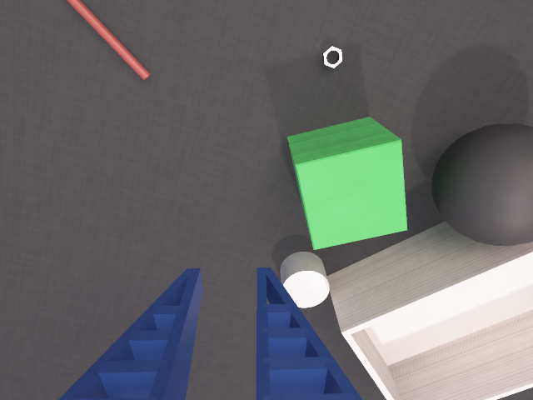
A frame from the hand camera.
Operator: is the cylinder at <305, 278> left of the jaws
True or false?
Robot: false
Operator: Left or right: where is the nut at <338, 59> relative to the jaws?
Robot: right
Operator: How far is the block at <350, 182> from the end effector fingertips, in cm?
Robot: roughly 8.3 centimeters
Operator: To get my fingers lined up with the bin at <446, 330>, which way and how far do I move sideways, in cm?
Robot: 16.1 centimeters right
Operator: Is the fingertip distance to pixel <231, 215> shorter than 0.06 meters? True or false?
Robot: false
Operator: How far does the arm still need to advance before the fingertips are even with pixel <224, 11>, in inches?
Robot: roughly 4.7 inches
